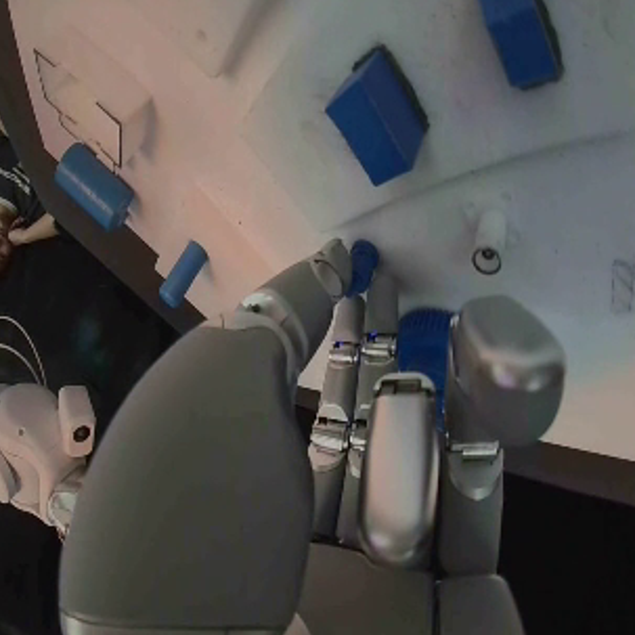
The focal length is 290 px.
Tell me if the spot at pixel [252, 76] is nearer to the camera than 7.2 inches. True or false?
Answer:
True.
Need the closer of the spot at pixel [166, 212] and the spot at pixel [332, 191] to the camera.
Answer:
Of the spot at pixel [166, 212] and the spot at pixel [332, 191], the lower depth value goes to the spot at pixel [332, 191].
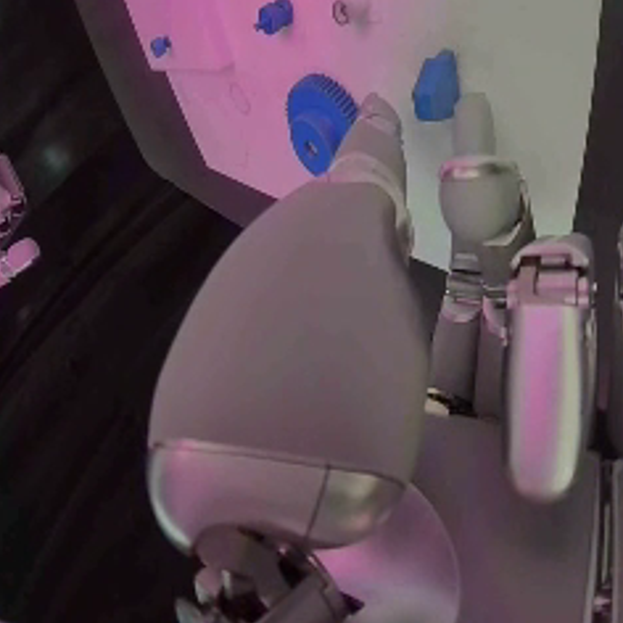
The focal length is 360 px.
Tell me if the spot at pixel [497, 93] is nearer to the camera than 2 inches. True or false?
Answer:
False.
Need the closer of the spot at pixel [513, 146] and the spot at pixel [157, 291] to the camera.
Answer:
Of the spot at pixel [513, 146] and the spot at pixel [157, 291], the lower depth value goes to the spot at pixel [513, 146].
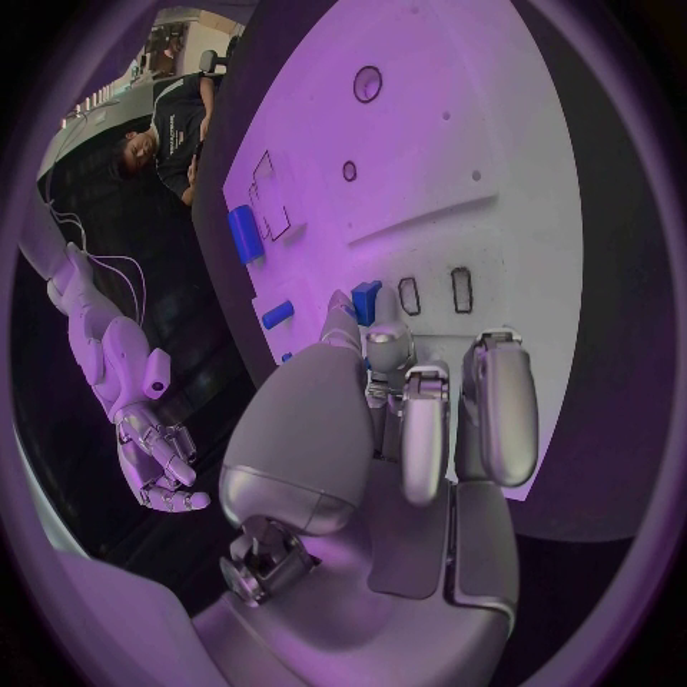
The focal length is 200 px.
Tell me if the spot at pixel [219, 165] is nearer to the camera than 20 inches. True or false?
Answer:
True.
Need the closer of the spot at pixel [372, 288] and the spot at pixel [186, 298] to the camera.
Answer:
Of the spot at pixel [372, 288] and the spot at pixel [186, 298], the lower depth value goes to the spot at pixel [372, 288].
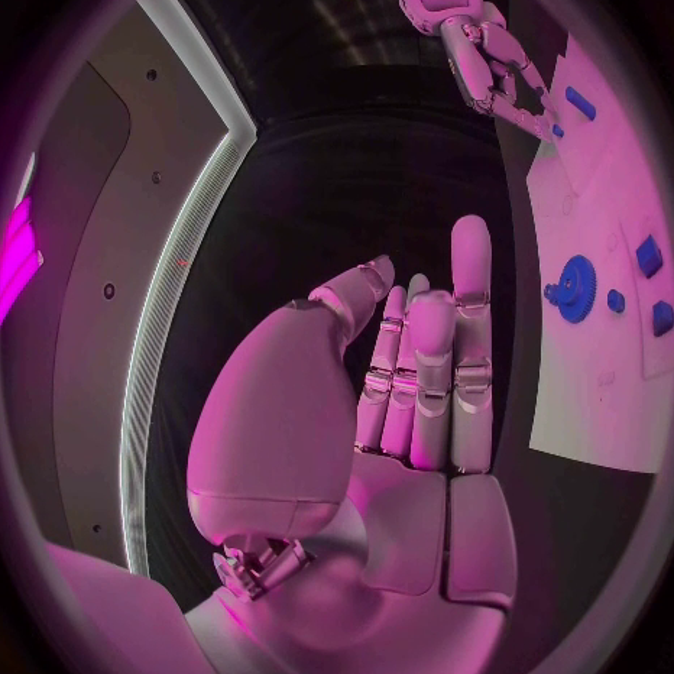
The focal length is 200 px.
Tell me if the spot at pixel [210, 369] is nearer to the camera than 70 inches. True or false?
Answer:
True.
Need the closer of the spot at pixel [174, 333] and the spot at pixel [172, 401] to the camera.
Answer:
Of the spot at pixel [174, 333] and the spot at pixel [172, 401], the lower depth value goes to the spot at pixel [172, 401].
